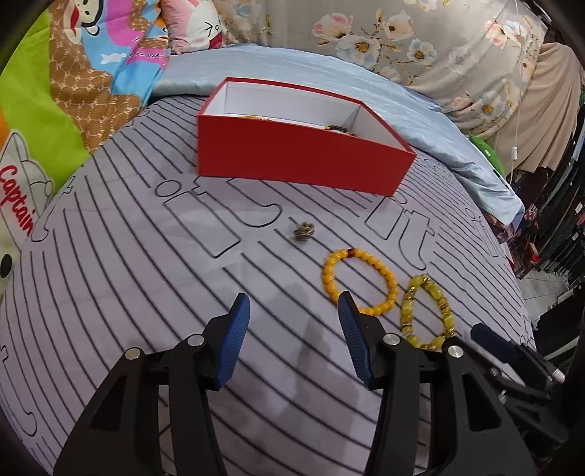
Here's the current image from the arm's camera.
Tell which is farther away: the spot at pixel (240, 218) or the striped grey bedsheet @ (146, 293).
spot at pixel (240, 218)

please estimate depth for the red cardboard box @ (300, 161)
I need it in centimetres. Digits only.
20.7

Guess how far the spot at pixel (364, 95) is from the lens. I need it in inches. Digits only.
19.7

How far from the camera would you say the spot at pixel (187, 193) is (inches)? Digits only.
7.4

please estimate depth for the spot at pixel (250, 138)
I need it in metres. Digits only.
0.181

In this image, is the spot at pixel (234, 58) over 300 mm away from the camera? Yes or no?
Yes

